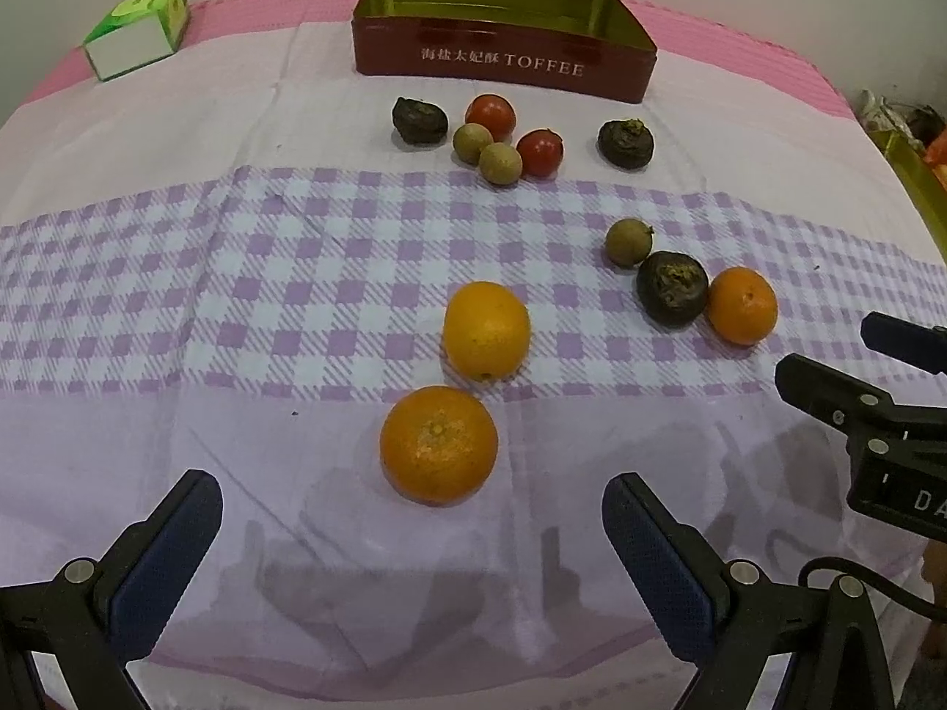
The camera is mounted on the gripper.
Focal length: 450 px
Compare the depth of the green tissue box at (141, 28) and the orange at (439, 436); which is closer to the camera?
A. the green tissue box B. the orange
B. the orange
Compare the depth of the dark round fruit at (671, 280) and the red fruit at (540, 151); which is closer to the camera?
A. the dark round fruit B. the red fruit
A. the dark round fruit
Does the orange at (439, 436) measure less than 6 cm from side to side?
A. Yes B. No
A. Yes
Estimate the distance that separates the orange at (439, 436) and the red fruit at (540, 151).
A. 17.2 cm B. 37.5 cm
A. 17.2 cm
